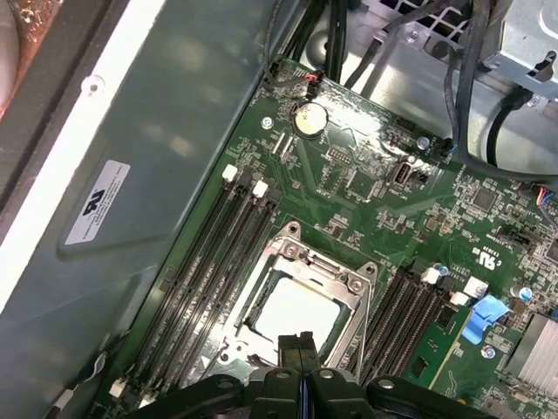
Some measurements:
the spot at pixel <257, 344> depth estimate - 8in.
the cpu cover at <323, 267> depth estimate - 9in.
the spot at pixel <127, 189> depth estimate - 5in.
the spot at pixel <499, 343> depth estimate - 9in.
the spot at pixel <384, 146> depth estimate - 9in.
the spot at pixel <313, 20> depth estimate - 9in.
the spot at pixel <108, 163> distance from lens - 4in.
